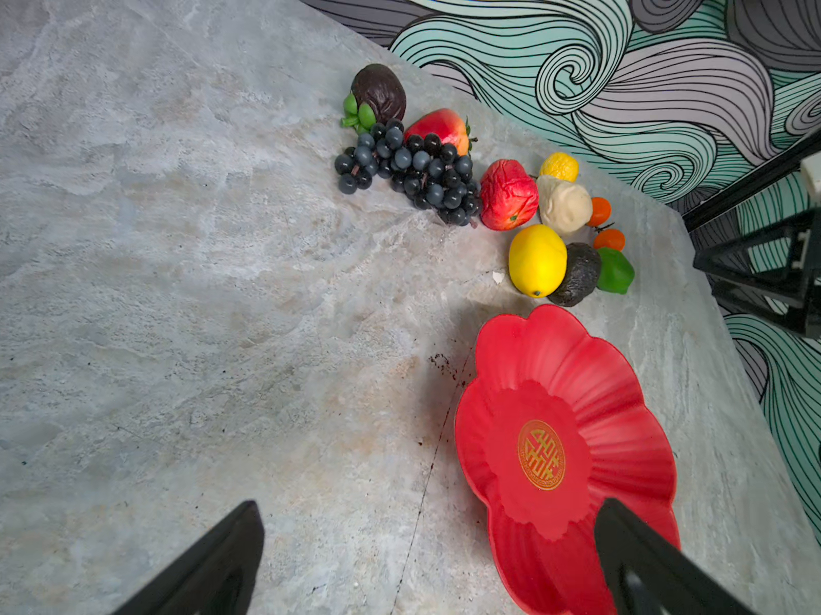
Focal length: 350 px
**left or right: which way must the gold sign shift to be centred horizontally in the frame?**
Left

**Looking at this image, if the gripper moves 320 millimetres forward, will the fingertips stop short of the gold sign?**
No

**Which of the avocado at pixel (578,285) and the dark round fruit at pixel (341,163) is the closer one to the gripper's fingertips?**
The dark round fruit

